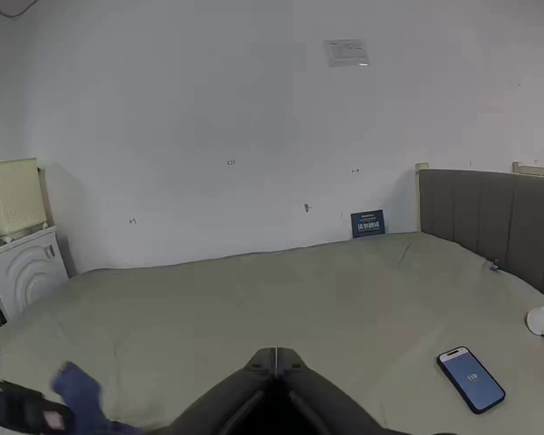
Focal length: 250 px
Q: Find the depth of the spot at pixel column 381, row 174. (Unit: metres) Round it. Answer in JSON.
A: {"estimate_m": 1.2}
Q: Which of the spot at pixel column 467, row 94 and the spot at pixel column 491, row 209 is the camera farther from? Answer in JSON.
A: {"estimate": "spot at pixel column 467, row 94"}
Q: Which is at less depth: the spot at pixel column 80, row 162 or the spot at pixel column 180, row 412? Answer in JSON.
A: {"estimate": "spot at pixel column 180, row 412"}
Q: Tell me the distance from the viewpoint to the spot at pixel column 86, row 111. (Unit: metres) Round it. Answer in JSON.
A: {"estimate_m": 1.2}
Q: Are the camera and the spot at pixel column 247, row 168 separated by more than 1.8 metres? Answer in JSON.
A: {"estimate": false}
